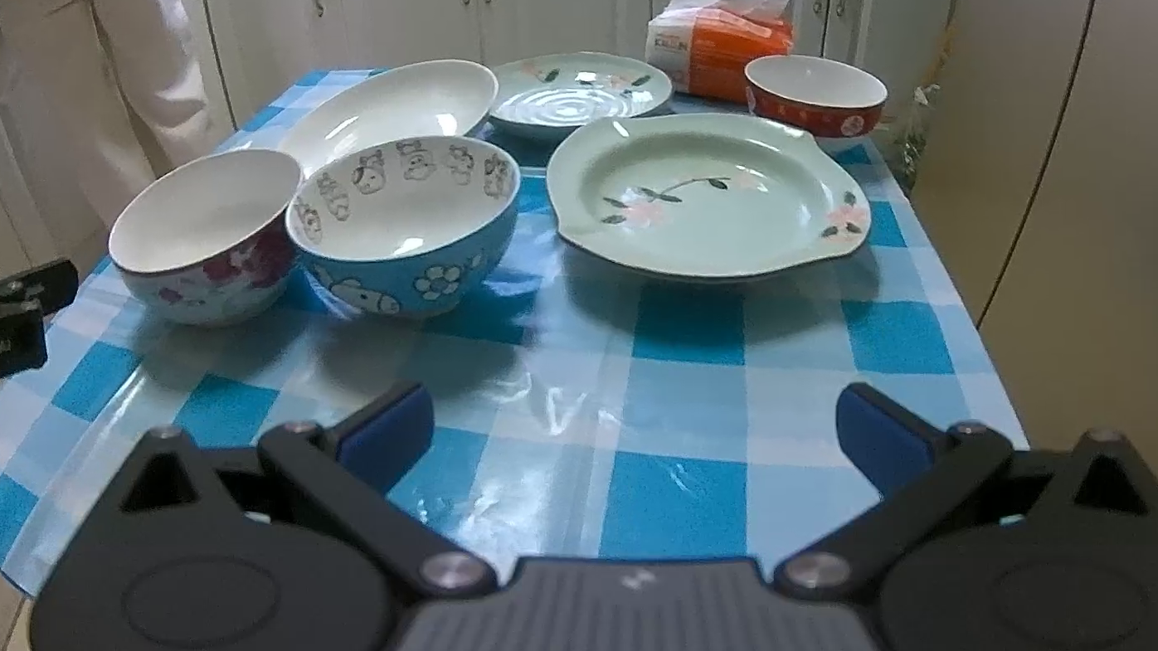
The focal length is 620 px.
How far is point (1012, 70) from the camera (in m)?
0.735
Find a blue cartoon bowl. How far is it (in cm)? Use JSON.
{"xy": [405, 221], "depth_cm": 33.7}
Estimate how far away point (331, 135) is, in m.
0.440
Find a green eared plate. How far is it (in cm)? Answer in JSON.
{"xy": [707, 198], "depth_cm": 39.2}
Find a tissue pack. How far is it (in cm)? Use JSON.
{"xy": [719, 39], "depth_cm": 50.6}
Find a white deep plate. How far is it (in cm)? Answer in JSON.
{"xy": [392, 111], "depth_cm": 46.3}
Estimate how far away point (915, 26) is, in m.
1.270
